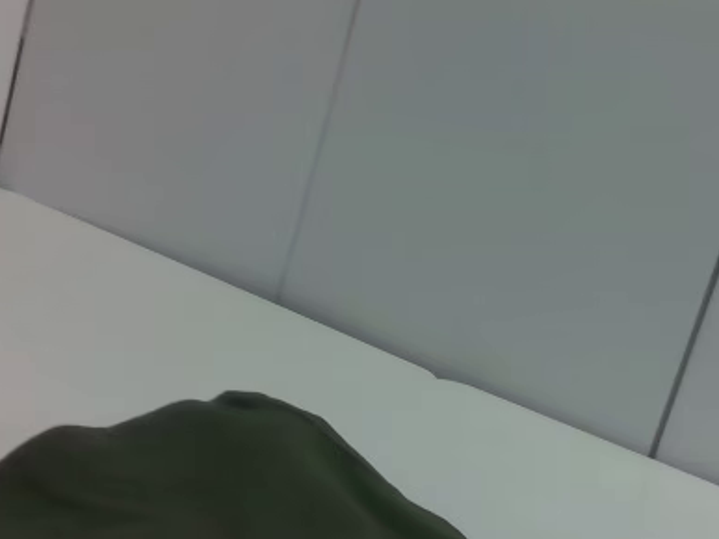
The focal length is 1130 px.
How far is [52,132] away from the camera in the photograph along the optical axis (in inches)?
48.10

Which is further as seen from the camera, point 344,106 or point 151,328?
point 344,106

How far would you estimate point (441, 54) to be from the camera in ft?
3.28

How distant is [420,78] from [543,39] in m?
0.12

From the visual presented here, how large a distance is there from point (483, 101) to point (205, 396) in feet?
1.32

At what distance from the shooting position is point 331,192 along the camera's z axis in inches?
41.73

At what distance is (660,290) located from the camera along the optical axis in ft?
2.97

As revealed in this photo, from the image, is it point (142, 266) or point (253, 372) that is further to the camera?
point (142, 266)

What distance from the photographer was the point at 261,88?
1.09 meters

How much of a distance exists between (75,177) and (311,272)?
30.5cm

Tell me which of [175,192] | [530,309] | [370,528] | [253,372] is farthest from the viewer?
[175,192]

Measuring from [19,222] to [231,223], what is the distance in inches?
7.98

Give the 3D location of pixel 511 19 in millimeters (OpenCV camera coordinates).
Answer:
(128, -210, 967)

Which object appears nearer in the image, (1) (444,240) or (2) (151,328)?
(2) (151,328)

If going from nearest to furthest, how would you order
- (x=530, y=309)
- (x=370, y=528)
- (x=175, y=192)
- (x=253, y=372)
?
(x=370, y=528) < (x=253, y=372) < (x=530, y=309) < (x=175, y=192)

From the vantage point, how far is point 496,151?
0.98 meters

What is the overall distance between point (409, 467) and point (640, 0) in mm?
443

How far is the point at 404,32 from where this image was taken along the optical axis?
40.09 inches

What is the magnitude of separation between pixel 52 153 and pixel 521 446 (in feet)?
2.13

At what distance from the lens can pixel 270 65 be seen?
108.8 cm

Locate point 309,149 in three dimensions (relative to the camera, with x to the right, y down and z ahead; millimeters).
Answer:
(-47, -112, 1070)

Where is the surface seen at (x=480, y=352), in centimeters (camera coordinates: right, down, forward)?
(10.6, 7.3, 98.7)

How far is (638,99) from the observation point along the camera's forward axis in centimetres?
91.3
